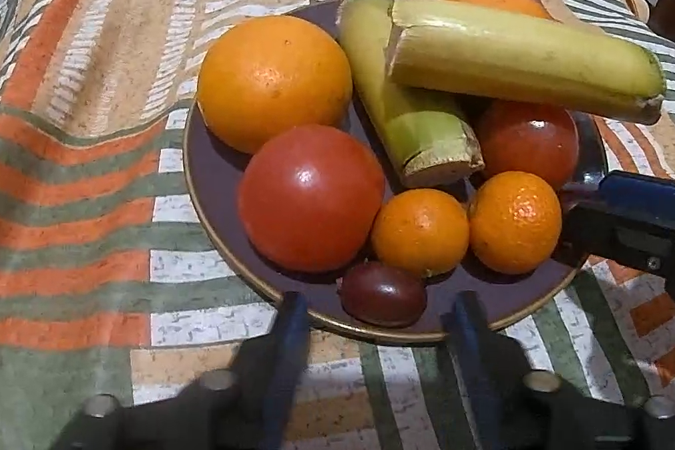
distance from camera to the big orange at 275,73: 5.6in
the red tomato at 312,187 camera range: 4.7in
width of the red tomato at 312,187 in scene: 1.7in
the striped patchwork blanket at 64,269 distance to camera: 5.3in
